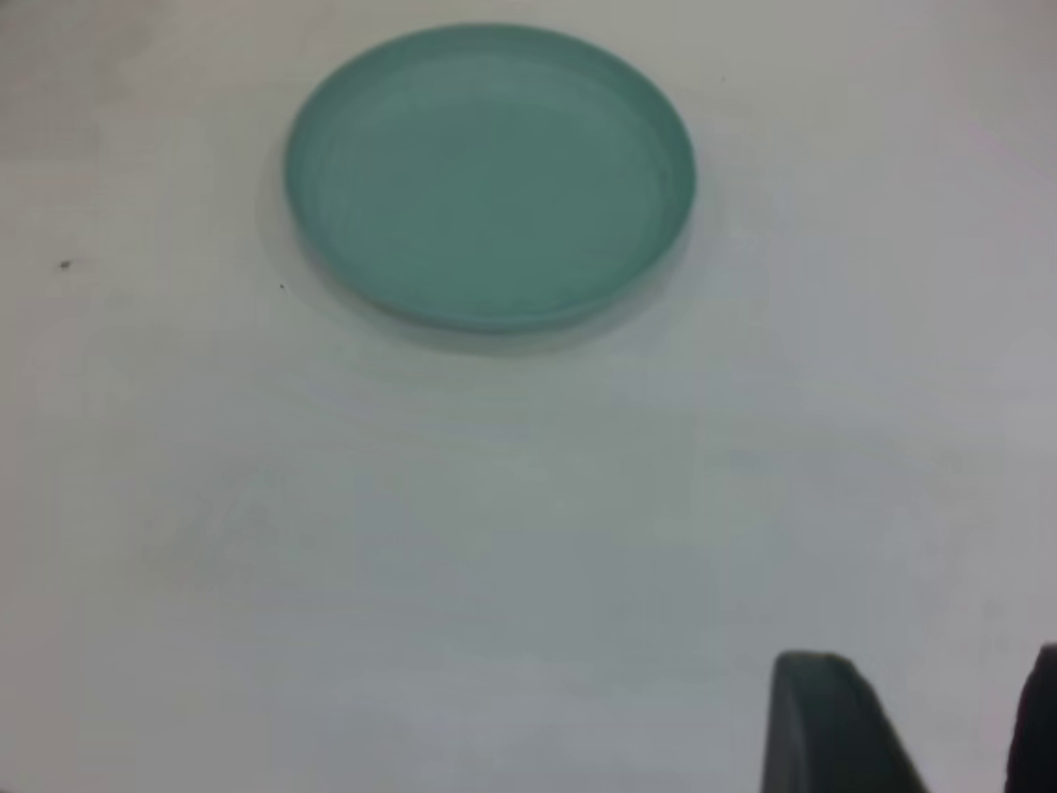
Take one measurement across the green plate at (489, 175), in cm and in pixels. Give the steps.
True size ≈ 20.2 cm
Edge pixels: (287, 177), (693, 177)
Apparent size = 693 − 287 = 406 px
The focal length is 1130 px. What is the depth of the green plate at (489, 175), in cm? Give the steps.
Depth = focal length × true size ÷ apparent size = 1130 × 20.2 ÷ 406 = 56.2 cm
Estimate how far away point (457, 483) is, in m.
0.49
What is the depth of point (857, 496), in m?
0.49
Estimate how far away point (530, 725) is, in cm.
43.5
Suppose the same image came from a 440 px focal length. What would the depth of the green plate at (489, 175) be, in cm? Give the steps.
Depth = focal length × true size ÷ apparent size = 440 × 20.2 ÷ 406 = 21.9 cm
